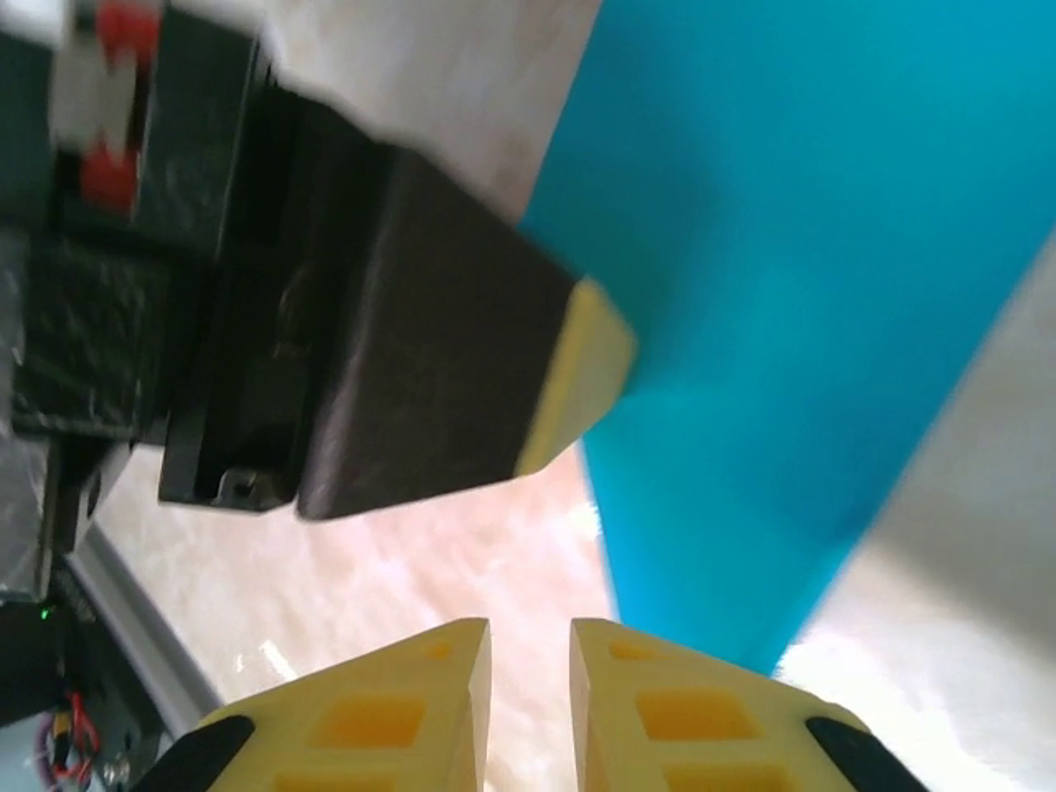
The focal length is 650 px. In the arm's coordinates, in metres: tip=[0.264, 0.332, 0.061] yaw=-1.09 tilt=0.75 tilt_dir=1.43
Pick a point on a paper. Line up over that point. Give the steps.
Paper: at (792, 297)
Going straight down, the gripper lands at: (684, 563)
Gap right in the picture ≈ 0.022 m
Gap up in the picture ≈ 0.054 m
Picture right, in the arm's axes = (cos(yaw), sin(yaw)) = (cos(-1.09), sin(-1.09)) = (0.462, -0.887)
Picture up, in the arm's axes = (-sin(yaw), cos(yaw)) = (0.887, 0.462)
Move = gap right × picture right + gap up × picture up = 0.022 × (0.462, -0.887) + 0.054 × (0.887, 0.462) = (0.058, 0.005) m
Target = tip + move = (0.264, 0.332) + (0.058, 0.005) = (0.322, 0.337) m
Distance to move = √(0.058² + 0.005²) = 0.058 m
Lined up already (within 0.02 m)? 0.058 ≥ 0.02, so no
